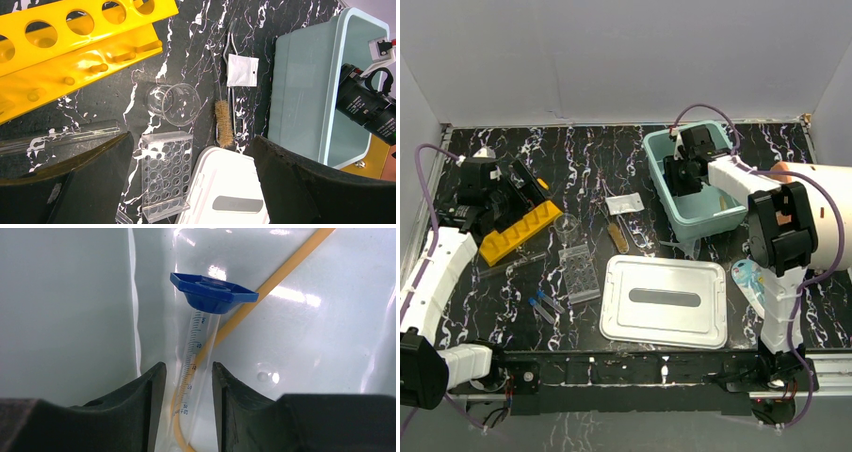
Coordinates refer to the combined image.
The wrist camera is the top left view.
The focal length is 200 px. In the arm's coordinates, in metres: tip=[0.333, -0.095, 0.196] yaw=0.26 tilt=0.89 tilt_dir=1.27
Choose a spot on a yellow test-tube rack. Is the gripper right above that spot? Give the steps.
Yellow test-tube rack: pixel (79, 42)
Where the gripper would land: (125, 109)
Gap right in the image ~ -0.061 m
Gap up in the image ~ 0.075 m
Image right, in the arm's axes = (cos(yaw), sin(yaw)) = (cos(0.26), sin(0.26)) = (0.966, 0.257)
Image up, in the arm's axes = (-sin(yaw), cos(yaw)) = (-0.257, 0.966)
Move = gap right * image right + gap up * image up = -0.061 * (0.966, 0.257) + 0.075 * (-0.257, 0.966) = (-0.078, 0.057) m
Goal = tip + move = (0.333, -0.095) + (-0.078, 0.057) = (0.255, -0.038) m
Length of the move = sqrt((-0.078)**2 + 0.057**2) = 0.097 m
Lined up (within 0.02 m)? 0.097 >= 0.02, so no
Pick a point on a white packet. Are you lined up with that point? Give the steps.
White packet: pixel (242, 71)
Where the gripper would land: (125, 109)
Gap right in the image ~ 0.228 m
Gap up in the image ~ 0.063 m
Image right, in the arm's axes = (cos(yaw), sin(yaw)) = (cos(0.26), sin(0.26)) = (0.966, 0.257)
Image up, in the arm's axes = (-sin(yaw), cos(yaw)) = (-0.257, 0.966)
Move = gap right * image right + gap up * image up = 0.228 * (0.966, 0.257) + 0.063 * (-0.257, 0.966) = (0.204, 0.119) m
Goal = tip + move = (0.333, -0.095) + (0.204, 0.119) = (0.537, 0.024) m
Length of the move = sqrt(0.204**2 + 0.119**2) = 0.236 m
Lined up (within 0.02 m)? 0.236 >= 0.02, so no
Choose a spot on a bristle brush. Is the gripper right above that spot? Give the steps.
Bristle brush: pixel (224, 124)
Where the gripper would land: (125, 109)
Gap right in the image ~ 0.176 m
Gap up in the image ~ -0.038 m
Image right, in the arm's axes = (cos(yaw), sin(yaw)) = (cos(0.26), sin(0.26)) = (0.966, 0.257)
Image up, in the arm's axes = (-sin(yaw), cos(yaw)) = (-0.257, 0.966)
Move = gap right * image right + gap up * image up = 0.176 * (0.966, 0.257) + (-0.038) * (-0.257, 0.966) = (0.180, 0.009) m
Goal = tip + move = (0.333, -0.095) + (0.180, 0.009) = (0.513, -0.086) m
Length of the move = sqrt(0.180**2 + 0.009**2) = 0.180 m
Lined up (within 0.02 m)? 0.180 >= 0.02, so no
